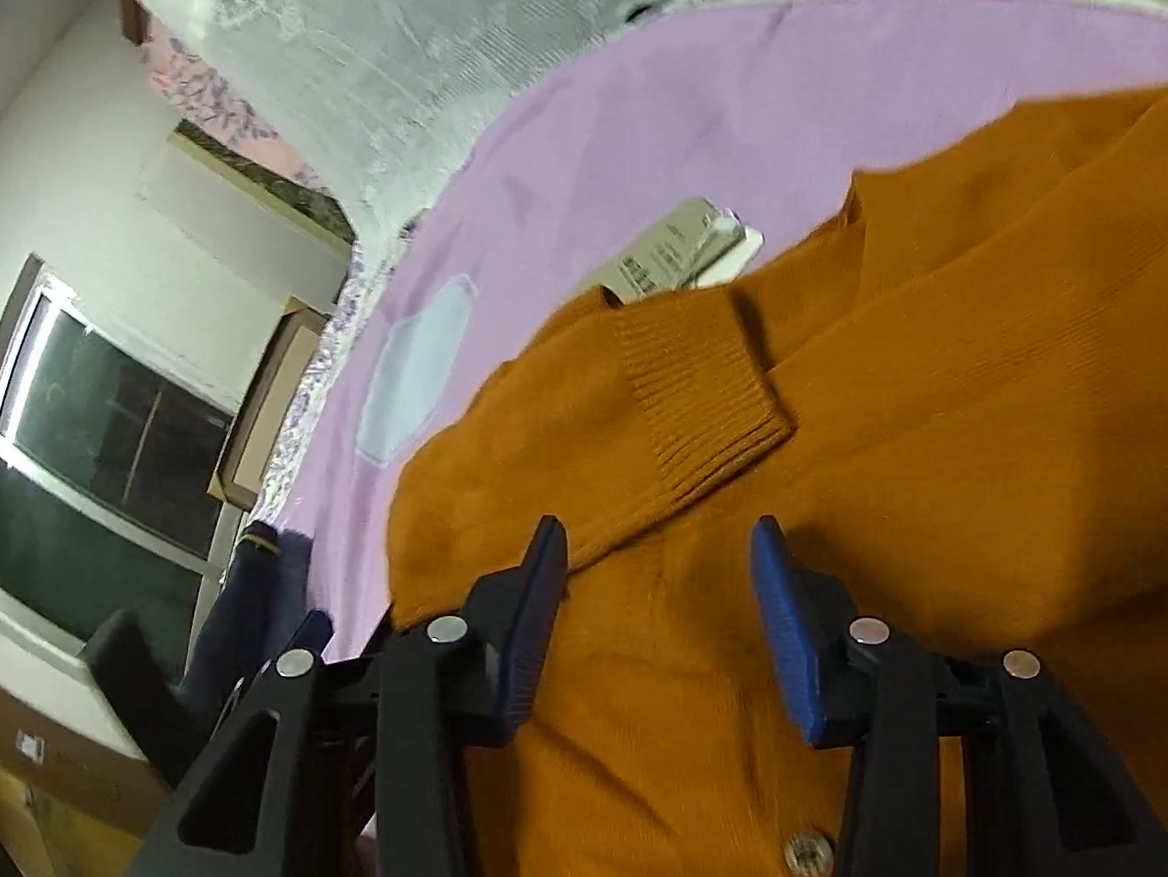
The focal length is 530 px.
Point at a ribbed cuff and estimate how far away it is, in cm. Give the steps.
Position in the image: (706, 398)
Edge pixels: (642, 409), (760, 369)
Span in pixels = √((760 − 642)² + (409 − 369)²) = 125 px
Actual span ≈ 4.1 cm
Distance from the camera = focal length × actual span ÷ span in pixels = 530 × 4.1 ÷ 125 = 17.4 cm
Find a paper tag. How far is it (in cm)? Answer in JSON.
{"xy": [682, 244], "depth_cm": 23.6}
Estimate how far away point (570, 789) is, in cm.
13.9
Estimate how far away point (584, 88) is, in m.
0.393
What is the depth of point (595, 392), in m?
0.180
